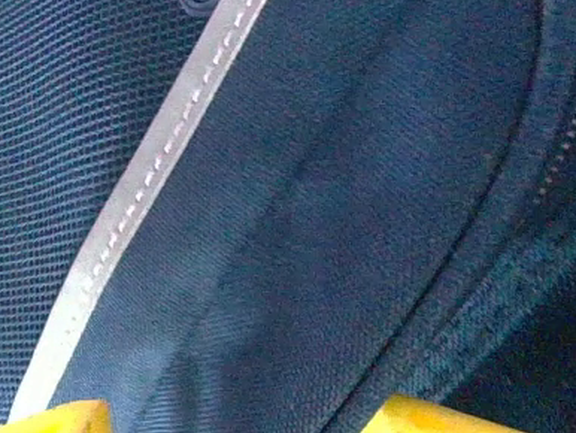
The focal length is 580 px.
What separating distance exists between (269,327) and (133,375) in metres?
0.04

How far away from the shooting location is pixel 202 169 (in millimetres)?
106

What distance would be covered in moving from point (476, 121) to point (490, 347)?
34mm

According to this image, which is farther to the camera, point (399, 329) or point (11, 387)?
point (11, 387)

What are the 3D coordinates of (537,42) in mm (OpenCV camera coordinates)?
(33, -23, 81)

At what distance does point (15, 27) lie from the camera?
0.14 m

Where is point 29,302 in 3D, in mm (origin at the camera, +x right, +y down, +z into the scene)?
(-63, 21, 135)

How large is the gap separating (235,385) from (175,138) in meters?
0.05

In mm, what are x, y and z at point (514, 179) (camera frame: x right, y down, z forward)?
(29, -5, 79)

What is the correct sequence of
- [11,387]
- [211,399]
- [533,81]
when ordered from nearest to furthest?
[533,81], [211,399], [11,387]

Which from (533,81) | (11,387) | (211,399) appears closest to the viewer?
(533,81)

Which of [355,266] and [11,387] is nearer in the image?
[355,266]

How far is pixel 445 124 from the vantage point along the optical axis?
0.09m

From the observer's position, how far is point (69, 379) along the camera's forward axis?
12.7 centimetres

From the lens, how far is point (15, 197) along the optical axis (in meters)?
0.14

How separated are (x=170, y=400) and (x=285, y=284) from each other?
1.34 inches

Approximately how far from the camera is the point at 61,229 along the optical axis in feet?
0.42

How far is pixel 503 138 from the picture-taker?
8.0 cm

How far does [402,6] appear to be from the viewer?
0.304 ft

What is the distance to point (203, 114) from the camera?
0.11m

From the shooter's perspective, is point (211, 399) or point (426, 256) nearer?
point (426, 256)
